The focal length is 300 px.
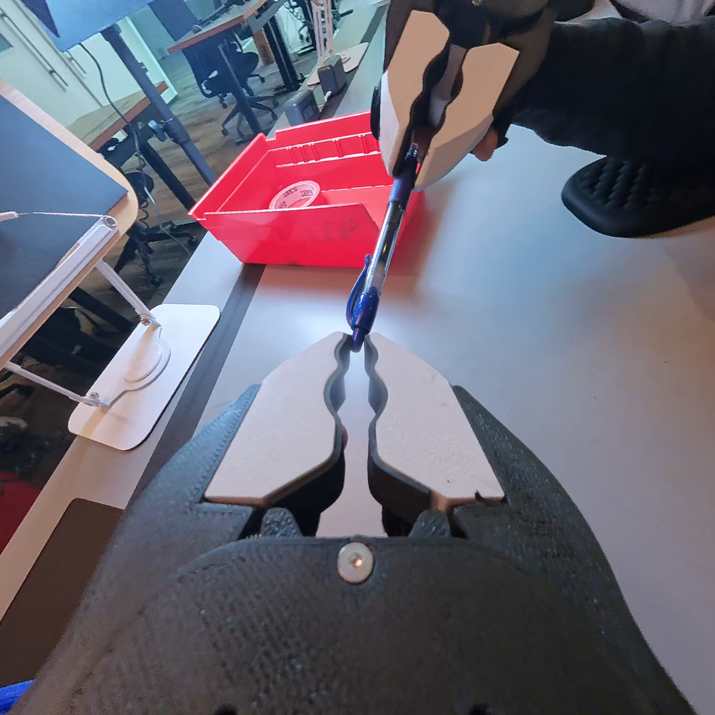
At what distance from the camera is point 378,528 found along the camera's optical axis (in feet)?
0.797

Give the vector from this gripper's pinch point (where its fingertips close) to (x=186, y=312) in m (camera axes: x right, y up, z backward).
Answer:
(-0.272, 0.062, -0.333)

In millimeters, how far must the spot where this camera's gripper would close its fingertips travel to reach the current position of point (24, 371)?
380

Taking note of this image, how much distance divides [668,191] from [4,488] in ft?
6.283

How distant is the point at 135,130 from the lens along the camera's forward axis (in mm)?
1526

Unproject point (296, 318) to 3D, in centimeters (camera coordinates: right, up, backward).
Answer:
(-8.2, 5.2, -39.9)

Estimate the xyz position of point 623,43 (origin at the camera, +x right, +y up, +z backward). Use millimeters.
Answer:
(215, 255, -243)

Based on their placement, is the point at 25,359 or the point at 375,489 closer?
the point at 375,489

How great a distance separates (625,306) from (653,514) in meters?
0.177

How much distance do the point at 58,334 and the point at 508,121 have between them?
210.1 centimetres

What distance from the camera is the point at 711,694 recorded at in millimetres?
157

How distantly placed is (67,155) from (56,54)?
5.611 meters

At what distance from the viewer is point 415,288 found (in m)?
0.364

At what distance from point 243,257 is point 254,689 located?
1.725 feet

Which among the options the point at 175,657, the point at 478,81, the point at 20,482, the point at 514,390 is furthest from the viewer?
the point at 20,482

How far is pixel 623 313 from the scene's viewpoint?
0.272 metres

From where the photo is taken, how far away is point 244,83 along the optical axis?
9.580 ft

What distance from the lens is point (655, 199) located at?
0.300 meters

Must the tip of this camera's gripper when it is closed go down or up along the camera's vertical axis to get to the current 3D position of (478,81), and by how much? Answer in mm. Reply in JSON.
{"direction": "up", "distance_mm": 145}

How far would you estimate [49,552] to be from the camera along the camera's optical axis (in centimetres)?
32.5

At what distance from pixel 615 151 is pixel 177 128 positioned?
694 millimetres

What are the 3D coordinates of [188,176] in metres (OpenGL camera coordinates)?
(-1.637, 1.757, -2.915)

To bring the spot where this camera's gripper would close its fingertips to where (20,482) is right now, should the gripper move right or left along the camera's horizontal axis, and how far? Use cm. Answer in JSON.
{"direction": "left", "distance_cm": 130.7}

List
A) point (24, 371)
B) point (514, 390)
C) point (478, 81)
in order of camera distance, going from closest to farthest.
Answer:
1. point (478, 81)
2. point (514, 390)
3. point (24, 371)

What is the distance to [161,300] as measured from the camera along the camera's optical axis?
1878 mm

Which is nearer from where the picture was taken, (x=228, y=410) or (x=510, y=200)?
(x=228, y=410)

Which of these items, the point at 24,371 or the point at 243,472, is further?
the point at 24,371
